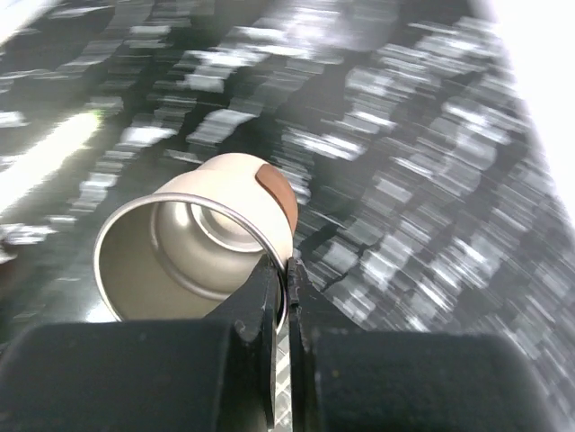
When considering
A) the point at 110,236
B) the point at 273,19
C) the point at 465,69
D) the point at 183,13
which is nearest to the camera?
the point at 110,236

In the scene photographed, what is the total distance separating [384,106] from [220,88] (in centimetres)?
19.2

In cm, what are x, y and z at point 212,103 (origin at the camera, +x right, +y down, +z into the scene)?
(-7.1, -10.8, 32.5)

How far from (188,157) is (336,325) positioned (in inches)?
11.12

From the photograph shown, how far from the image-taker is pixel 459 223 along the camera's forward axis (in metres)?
0.492

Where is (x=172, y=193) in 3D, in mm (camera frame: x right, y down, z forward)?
(-43, -9, 129)

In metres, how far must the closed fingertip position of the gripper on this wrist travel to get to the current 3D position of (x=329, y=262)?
0.270

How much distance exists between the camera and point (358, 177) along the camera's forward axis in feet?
1.337

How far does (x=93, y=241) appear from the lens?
1.005 ft

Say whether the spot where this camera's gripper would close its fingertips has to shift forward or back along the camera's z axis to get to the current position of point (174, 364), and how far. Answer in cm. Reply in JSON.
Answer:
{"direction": "back", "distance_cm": 11.0}

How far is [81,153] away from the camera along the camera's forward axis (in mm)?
290

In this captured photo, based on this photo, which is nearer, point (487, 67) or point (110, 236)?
point (110, 236)

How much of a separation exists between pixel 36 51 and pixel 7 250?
15.8 centimetres

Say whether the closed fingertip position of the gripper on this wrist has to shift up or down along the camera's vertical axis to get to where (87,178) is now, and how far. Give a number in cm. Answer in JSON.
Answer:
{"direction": "up", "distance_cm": 5.4}

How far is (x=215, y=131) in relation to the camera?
33.1 cm

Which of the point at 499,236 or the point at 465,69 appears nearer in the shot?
the point at 465,69

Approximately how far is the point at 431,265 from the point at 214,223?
379mm

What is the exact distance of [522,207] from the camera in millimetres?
544

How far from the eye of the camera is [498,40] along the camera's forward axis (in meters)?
0.456

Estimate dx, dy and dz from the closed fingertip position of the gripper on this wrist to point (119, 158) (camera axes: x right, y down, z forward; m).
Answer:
(-0.145, -0.072, 0.153)

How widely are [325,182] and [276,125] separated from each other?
84 mm

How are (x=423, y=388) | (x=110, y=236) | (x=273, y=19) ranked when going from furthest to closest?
(x=273, y=19) > (x=110, y=236) > (x=423, y=388)

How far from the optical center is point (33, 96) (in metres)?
0.270

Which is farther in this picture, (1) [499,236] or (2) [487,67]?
(1) [499,236]

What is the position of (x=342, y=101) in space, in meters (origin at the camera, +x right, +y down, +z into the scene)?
(0.059, -0.128, 0.380)

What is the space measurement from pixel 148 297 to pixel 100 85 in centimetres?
20.7

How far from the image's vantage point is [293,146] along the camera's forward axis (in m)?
0.367
